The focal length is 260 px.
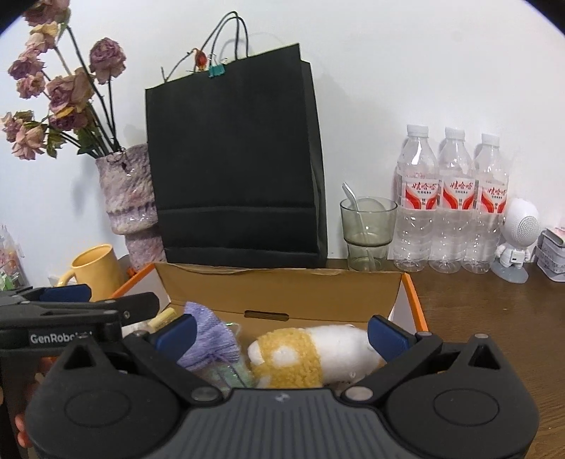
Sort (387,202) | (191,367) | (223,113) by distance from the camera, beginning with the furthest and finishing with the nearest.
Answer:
(387,202) > (223,113) > (191,367)

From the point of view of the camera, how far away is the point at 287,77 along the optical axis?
249 mm

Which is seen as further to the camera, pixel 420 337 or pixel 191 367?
pixel 191 367

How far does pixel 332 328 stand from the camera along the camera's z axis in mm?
228

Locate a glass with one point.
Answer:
(367,233)

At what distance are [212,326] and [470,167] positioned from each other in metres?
0.392

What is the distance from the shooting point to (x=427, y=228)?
351mm

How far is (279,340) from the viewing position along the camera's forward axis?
0.210 metres

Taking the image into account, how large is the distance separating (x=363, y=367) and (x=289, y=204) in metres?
0.204

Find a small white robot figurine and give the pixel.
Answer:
(516,240)

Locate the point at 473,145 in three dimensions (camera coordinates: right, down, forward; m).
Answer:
(0.303, -0.173, 0.312)

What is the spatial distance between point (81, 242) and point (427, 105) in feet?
3.132

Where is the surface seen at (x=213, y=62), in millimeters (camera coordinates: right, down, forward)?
(-120, -330, 354)

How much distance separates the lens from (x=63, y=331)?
0.270 feet

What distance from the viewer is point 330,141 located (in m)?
0.380

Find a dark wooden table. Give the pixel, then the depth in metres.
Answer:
[494, 318], 0.258 metres

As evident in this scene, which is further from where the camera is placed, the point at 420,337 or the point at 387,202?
the point at 387,202

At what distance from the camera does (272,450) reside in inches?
1.52

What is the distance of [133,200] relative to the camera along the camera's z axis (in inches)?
15.20

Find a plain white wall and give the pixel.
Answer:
(424,71)

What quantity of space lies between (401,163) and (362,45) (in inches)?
7.77
